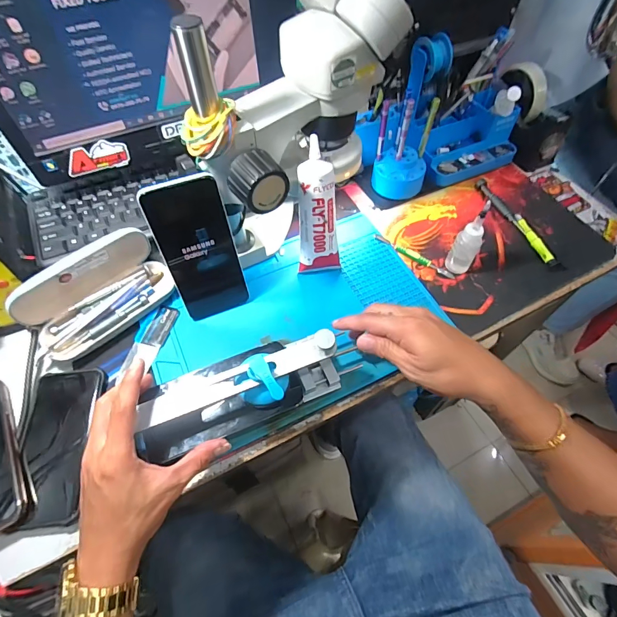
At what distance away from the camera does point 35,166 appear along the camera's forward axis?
1.396 ft

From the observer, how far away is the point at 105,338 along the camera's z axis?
0.438 meters

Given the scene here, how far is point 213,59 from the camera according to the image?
0.427 meters

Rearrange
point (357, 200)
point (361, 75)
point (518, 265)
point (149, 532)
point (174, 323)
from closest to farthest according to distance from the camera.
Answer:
point (149, 532) < point (361, 75) < point (174, 323) < point (518, 265) < point (357, 200)

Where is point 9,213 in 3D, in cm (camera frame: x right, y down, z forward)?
(-34.0, -10.8, 42.8)

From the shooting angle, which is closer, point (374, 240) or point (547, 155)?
point (374, 240)

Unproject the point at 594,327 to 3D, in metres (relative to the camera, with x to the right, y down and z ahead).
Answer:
(0.789, 0.052, 1.036)

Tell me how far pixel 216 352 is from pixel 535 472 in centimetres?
34.4

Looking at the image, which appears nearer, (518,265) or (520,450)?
(520,450)

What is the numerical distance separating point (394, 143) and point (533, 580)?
2.638 ft

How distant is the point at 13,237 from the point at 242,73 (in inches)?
12.68

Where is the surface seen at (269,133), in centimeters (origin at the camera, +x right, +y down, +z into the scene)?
(-4.1, -18.3, 39.3)

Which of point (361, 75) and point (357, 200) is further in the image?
point (357, 200)

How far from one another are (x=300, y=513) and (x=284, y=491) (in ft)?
0.233

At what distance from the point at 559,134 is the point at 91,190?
0.667m

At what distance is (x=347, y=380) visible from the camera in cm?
42.2

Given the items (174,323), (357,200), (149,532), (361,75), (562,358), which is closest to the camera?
(149,532)

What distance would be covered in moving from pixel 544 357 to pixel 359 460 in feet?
2.934

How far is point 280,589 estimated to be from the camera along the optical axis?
1.603 feet

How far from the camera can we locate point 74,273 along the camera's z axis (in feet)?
1.428

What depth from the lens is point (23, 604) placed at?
325 millimetres

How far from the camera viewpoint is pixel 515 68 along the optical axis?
578mm

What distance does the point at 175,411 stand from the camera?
362mm
